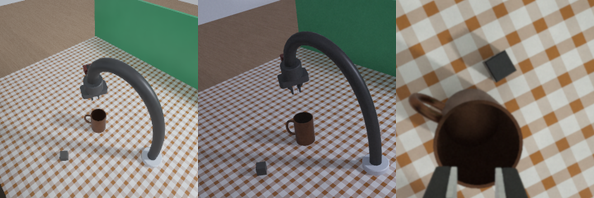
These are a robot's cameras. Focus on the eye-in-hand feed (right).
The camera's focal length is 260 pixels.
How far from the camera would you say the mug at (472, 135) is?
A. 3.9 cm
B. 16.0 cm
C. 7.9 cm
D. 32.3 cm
D
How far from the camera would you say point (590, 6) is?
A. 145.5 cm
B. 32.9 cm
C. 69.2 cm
B
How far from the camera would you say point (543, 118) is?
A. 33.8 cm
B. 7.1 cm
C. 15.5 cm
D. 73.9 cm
A
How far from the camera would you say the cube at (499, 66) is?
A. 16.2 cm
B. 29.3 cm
B
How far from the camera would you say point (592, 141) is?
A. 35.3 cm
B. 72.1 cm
A
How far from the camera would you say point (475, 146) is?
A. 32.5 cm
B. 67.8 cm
A
